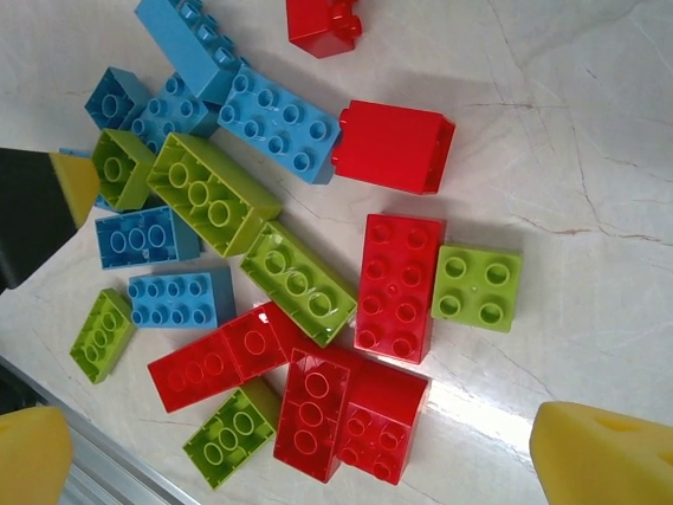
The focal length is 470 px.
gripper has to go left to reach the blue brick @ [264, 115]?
yes
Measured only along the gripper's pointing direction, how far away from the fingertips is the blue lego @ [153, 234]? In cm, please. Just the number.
17.7
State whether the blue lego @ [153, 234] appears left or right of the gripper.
left
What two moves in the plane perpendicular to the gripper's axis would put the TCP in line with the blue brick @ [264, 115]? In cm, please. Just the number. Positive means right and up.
(-1.5, +3.3)
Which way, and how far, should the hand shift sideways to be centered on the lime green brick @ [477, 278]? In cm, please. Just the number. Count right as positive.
+7.3
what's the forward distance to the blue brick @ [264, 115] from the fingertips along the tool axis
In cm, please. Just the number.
16.5
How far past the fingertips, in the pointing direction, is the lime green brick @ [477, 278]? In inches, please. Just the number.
3.8
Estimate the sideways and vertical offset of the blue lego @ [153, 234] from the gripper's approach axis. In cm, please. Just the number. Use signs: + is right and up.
(-8.2, -3.6)
